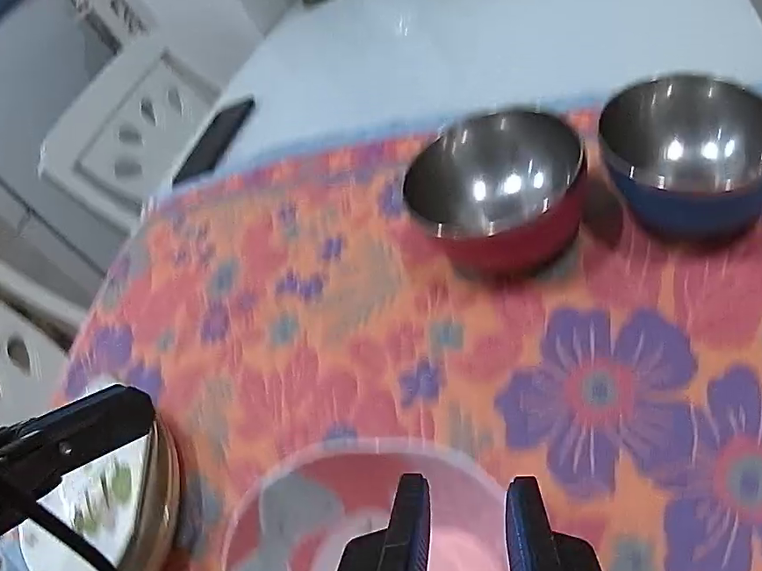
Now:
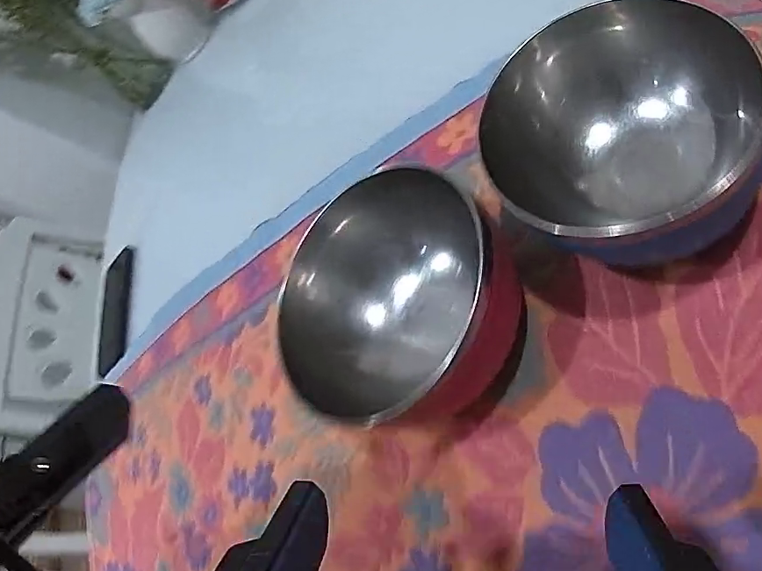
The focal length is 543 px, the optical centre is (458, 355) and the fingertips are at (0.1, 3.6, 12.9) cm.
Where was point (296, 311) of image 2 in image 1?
[428, 161]
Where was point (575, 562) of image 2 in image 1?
[546, 400]
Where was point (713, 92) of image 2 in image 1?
[749, 153]
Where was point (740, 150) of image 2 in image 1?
[748, 179]
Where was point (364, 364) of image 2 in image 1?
[458, 217]
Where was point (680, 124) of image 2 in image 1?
[723, 165]
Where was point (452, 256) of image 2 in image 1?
[548, 179]
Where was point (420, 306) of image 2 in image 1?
[510, 203]
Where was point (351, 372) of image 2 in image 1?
[448, 216]
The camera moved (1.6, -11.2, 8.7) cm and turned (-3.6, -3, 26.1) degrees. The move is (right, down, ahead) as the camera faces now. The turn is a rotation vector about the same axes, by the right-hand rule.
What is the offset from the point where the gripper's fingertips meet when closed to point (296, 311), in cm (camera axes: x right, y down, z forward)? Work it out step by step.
Same point in image 1: (428, 161)
Lens distortion: small
Corrected for the turn = (428, 161) rotated by (3.6, 3, -26.1) degrees = (364, 152)
Disparity in y = 152 − 311 = -159 px
Pixels from centre = 152 − 355 = -203 px
Depth = (focal length × move down − pixels from centre × move ahead) / disparity = (543 × (-11.2) − (-203) × 8.7) / (-159) = (-6081.6 − (-1766.1)) / (-159) = -4315.5 / (-159) = 27.1 cm
Right of the camera ≈ -8.4 cm
Down from the camera ≈ -2.3 cm
From the fingertips = (right, down, depth) − fingertips = (-8.4, -2.3, 27.1) − (0.1, 3.6, 12.9) = (-8.5, -5.9, 14.2) cm
Would closing now pinch that exact spot? no
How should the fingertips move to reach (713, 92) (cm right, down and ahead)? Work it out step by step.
Same point in image 1: (749, 153)
Lens distortion: too large to triangulate
Depth by eye ≈ 18.1 cm
Right of the camera ≈ 10.2 cm
Down from the camera ≈ -10.5 cm
From the fingertips = (right, down, depth) − fingertips = (10.2, -10.5, 18.1) − (0.1, 3.6, 12.9) = (10.1, -14.1, 5.2) cm
Would closing now pinch that exact spot? no
